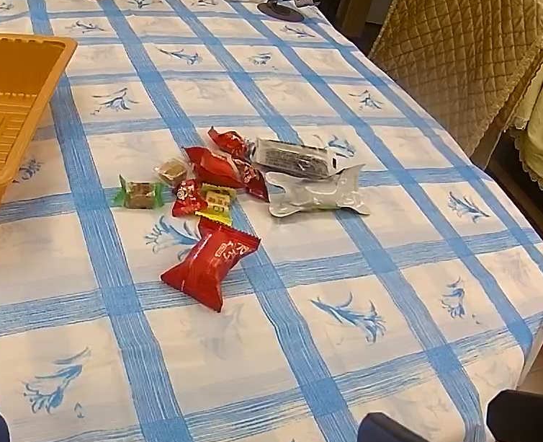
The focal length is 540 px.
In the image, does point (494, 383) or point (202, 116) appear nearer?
point (494, 383)

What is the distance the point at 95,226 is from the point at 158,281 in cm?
7.6

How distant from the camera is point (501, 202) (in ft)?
2.116

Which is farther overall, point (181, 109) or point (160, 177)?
point (181, 109)

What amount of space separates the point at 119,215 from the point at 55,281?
0.090 meters

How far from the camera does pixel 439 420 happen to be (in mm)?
372

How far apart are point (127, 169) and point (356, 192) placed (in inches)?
8.95

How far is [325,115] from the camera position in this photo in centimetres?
66.7

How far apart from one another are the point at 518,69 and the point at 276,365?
94.0 cm

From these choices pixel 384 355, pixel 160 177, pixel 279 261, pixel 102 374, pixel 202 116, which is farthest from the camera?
pixel 202 116

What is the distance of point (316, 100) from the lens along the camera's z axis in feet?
2.282

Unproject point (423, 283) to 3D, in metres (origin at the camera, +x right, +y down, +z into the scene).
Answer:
(0.141, 0.054, 0.482)

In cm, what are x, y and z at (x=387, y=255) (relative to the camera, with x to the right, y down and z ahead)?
(10.9, 3.0, 49.5)

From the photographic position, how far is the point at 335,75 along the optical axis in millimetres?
774

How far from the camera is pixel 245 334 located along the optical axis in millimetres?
379

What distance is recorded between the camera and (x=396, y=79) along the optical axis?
1.306m

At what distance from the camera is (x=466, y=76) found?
44.64 inches

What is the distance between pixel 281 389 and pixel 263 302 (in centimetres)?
7.6

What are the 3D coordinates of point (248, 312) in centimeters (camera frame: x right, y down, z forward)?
(-1.7, 6.8, 39.8)

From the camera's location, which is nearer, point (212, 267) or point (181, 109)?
point (212, 267)

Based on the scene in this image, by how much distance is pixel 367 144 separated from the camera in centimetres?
64.1

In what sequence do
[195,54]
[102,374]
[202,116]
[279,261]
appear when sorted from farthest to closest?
[195,54] → [202,116] → [279,261] → [102,374]

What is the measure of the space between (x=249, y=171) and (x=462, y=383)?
0.267 meters
